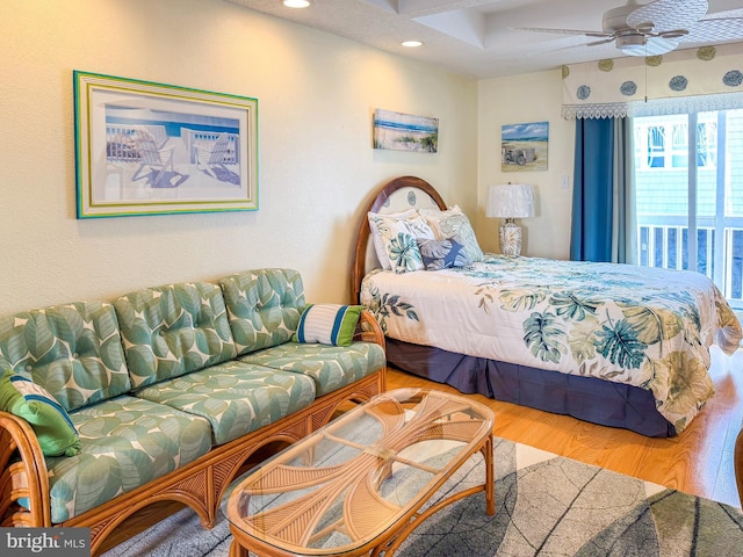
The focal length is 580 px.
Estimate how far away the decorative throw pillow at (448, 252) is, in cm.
420.3
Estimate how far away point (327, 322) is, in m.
3.211
